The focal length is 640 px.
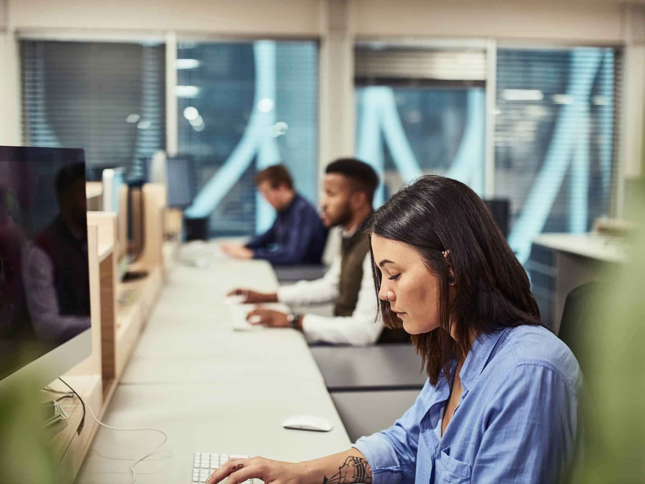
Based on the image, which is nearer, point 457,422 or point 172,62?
point 457,422

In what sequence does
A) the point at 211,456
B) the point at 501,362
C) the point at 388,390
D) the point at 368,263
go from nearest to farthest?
the point at 501,362
the point at 211,456
the point at 388,390
the point at 368,263

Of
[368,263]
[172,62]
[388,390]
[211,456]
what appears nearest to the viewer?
[211,456]

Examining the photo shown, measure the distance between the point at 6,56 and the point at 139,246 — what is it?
2.99m

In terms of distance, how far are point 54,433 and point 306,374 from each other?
81 centimetres

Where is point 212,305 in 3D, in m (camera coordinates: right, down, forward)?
(-0.47, 0.27, 2.70)

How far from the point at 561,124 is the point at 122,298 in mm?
4694

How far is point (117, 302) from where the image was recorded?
219cm

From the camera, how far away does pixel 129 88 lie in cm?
531

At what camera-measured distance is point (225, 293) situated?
2968 mm

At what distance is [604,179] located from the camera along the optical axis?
5.87 m

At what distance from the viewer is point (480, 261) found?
93cm

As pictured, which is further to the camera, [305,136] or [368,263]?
[305,136]

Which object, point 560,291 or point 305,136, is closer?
point 560,291

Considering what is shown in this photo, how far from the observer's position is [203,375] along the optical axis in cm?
174

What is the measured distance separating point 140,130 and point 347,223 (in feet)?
10.9

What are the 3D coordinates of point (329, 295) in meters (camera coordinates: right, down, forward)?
(0.03, 0.25, 3.01)

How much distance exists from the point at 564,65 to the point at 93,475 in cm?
565

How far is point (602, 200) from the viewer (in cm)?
592

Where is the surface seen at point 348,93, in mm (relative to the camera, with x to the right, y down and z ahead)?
(221, -1237, 5328)

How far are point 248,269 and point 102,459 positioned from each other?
2587 millimetres

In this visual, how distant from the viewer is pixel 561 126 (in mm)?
5789

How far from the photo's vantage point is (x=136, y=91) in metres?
5.33
